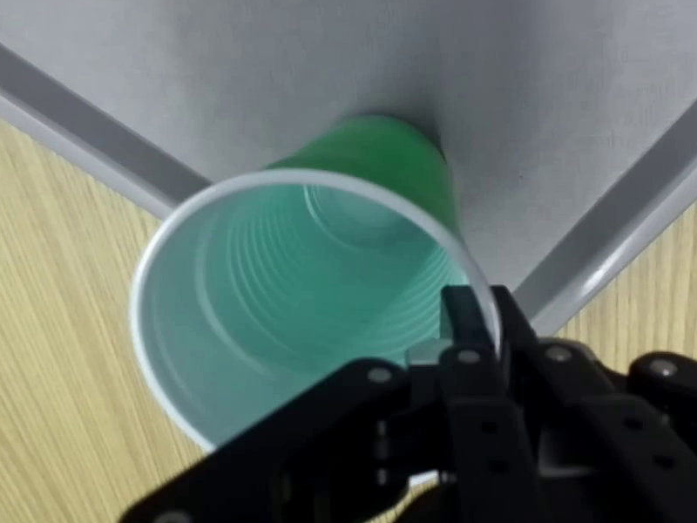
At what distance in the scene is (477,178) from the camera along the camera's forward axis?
0.826ft

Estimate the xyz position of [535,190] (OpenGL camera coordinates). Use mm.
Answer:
(73, 28, -249)

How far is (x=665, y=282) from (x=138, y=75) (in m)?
0.228

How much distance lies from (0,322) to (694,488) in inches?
13.30

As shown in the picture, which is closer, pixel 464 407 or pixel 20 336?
pixel 464 407

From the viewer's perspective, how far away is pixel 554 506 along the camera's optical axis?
90 mm

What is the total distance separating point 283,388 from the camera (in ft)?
0.611

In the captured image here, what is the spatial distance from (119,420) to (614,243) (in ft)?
0.877

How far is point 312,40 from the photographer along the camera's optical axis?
0.241m

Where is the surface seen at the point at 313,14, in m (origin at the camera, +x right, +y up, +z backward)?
(-0.013, 0.091, -0.236)

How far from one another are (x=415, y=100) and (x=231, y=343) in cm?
11.8

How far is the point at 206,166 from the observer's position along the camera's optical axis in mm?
271

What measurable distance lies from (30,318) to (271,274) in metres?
0.180

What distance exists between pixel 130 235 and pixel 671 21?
23.4 cm

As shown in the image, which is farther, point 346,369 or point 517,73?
point 517,73

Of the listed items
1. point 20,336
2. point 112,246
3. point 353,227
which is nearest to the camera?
point 353,227

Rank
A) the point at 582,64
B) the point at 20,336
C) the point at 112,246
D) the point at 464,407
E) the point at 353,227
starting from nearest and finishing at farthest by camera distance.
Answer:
the point at 464,407 → the point at 582,64 → the point at 353,227 → the point at 112,246 → the point at 20,336

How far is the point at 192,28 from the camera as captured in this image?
0.248 metres

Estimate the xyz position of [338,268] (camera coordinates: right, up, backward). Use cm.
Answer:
(-0.4, -0.3, -24.2)

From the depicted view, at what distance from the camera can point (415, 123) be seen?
24.7 centimetres

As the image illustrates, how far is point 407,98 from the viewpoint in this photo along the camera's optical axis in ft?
0.797

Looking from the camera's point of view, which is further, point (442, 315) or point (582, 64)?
point (582, 64)

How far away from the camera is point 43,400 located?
1.161 ft
